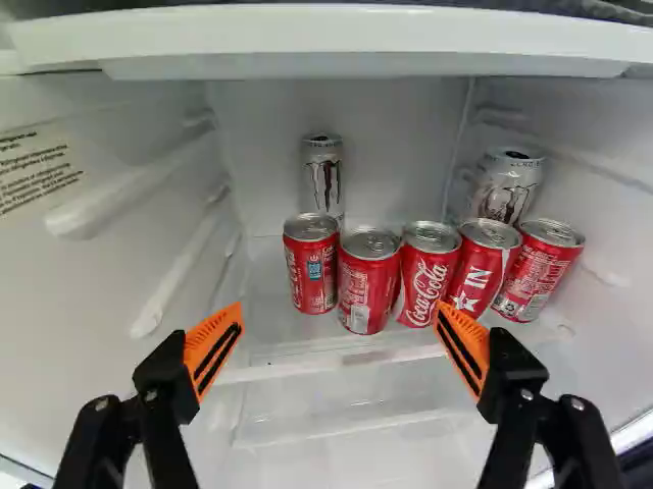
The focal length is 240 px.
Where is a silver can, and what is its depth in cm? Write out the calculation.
Position in the image: (320, 191)
Opposite edges: (301, 179), (342, 179)
Span in pixels = 342 − 301 = 41 px
Actual span ≈ 5.8 cm
Depth = focal length × actual span ÷ span in pixels = 240 × 5.8 ÷ 41 = 34.0 cm
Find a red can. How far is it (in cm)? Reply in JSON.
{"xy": [552, 247], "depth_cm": 21.2}
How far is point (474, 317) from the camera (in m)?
0.26
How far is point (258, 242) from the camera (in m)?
0.44
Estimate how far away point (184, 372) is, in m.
0.11
